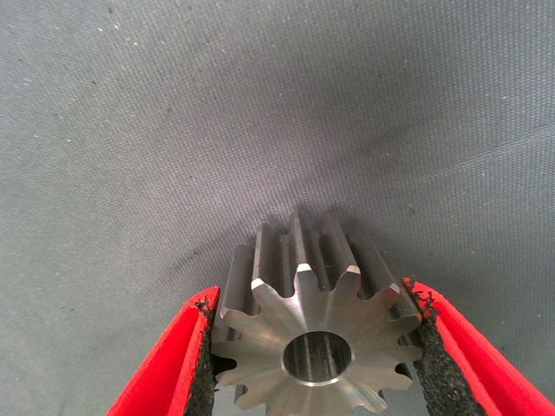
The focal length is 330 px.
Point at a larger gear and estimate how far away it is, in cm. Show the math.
Position in the image: (313, 328)
Edge pixels: (218, 314), (419, 314)
Size in pixels = 419 - 218 = 201 px
True size: about 4.4 cm
Distance from the camera = focal length * true size / size in pixels = 330 * 4.4 / 201 = 7.2 cm
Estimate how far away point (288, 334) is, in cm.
7.4
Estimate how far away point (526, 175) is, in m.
0.096
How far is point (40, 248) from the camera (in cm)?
10.5
